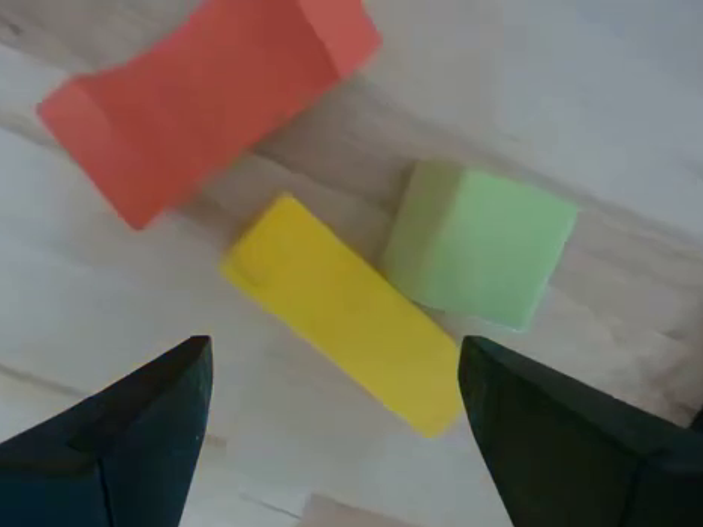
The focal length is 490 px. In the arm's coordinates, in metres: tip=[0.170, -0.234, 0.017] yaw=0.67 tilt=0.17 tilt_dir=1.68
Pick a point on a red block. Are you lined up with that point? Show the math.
Red block: pixel (202, 98)
Where the gripper would land: (336, 347)
Offset right in the image ≈ -0.028 m
Offset up in the image ≈ 0.054 m
Image right, in the arm's axes = (cos(yaw), sin(yaw)) = (cos(0.67), sin(0.67)) = (0.784, 0.621)
Image up, in the arm's axes = (-sin(yaw), cos(yaw)) = (-0.621, 0.784)
Move = offset right * image right + offset up * image up = -0.028 * (0.784, 0.621) + 0.054 * (-0.621, 0.784) = (-0.055, 0.025) m
Target = tip + move = (0.170, -0.234) + (-0.055, 0.025) = (0.115, -0.209) m
Distance to move = sqrt((-0.055)^2 + 0.025^2) = 0.060 m
Lined up (within 0.02 m)? 0.060 >= 0.02, so no
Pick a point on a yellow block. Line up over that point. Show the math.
Yellow block: pixel (347, 314)
Where the gripper would land: (336, 347)
Offset right in the image ≈ 0.002 m
Offset up in the image ≈ 0.007 m
Image right, in the arm's axes = (cos(yaw), sin(yaw)) = (cos(0.67), sin(0.67)) = (0.784, 0.621)
Image up, in the arm's axes = (-sin(yaw), cos(yaw)) = (-0.621, 0.784)
Move = offset right * image right + offset up * image up = 0.002 * (0.784, 0.621) + 0.007 * (-0.621, 0.784) = (-0.003, 0.007) m
Target = tip + move = (0.170, -0.234) + (-0.003, 0.007) = (0.167, -0.227) m
Distance to move = sqrt((-0.003)^2 + 0.007^2) = 0.008 m
Lined up before the move (within 0.02 m)? 0.008 < 0.02, so yes
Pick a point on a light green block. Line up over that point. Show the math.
Light green block: pixel (480, 245)
Where the gripper would land: (336, 347)
Offset right in the image ≈ 0.027 m
Offset up in the image ≈ 0.026 m
Image right, in the arm's axes = (cos(yaw), sin(yaw)) = (cos(0.67), sin(0.67)) = (0.784, 0.621)
Image up, in the arm's axes = (-sin(yaw), cos(yaw)) = (-0.621, 0.784)
Move = offset right * image right + offset up * image up = 0.027 * (0.784, 0.621) + 0.026 * (-0.621, 0.784) = (0.005, 0.037) m
Target = tip + move = (0.170, -0.234) + (0.005, 0.037) = (0.175, -0.197) m
Distance to move = sqrt(0.005^2 + 0.037^2) = 0.037 m
Lined up before the move (within 0.02 m)? 0.037 >= 0.02, so no
